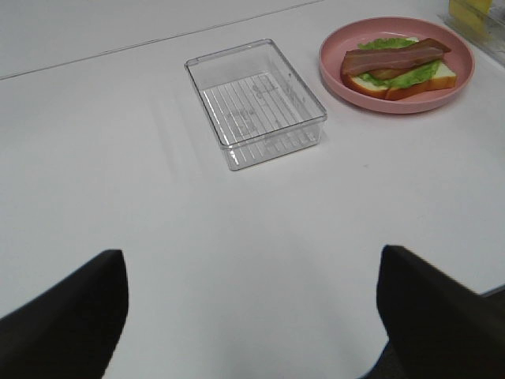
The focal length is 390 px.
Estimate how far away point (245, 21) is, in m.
0.71
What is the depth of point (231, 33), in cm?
68.4
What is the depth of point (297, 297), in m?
0.37
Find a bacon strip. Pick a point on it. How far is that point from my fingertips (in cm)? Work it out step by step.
Where the fingertips would meet: at (250, 274), depth ≈ 12.1 cm
Bacon strip: at (360, 61), depth ≈ 54.6 cm
Forward = object depth − fingertip depth = 54.6 − 12.1 = 42.5 cm
Right of the fingertips ≈ 15.2 cm
Down from the fingertips ≈ -18.7 cm
Distance = √(forward² + right² + down²) = √(42.5² + 15.2² + (-18.7)²) = 48.9 cm
